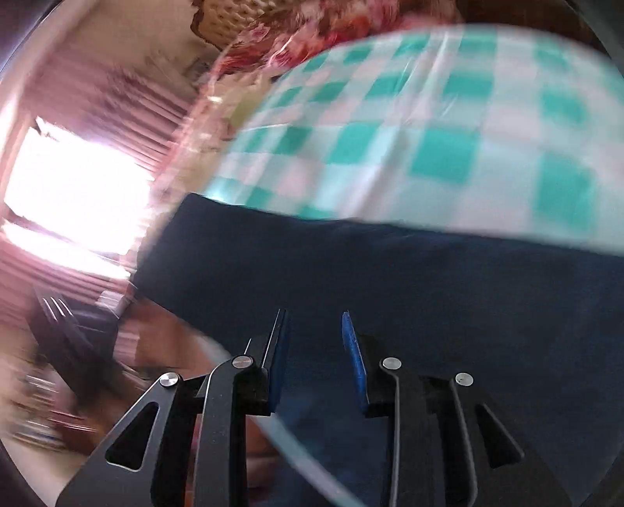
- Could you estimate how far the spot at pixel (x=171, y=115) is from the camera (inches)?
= 68.7
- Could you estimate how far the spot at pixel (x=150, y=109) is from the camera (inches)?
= 61.3
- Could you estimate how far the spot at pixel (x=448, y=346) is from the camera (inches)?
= 4.4
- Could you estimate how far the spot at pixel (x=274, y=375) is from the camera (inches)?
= 2.9
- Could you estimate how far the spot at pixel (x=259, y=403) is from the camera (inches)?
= 2.4
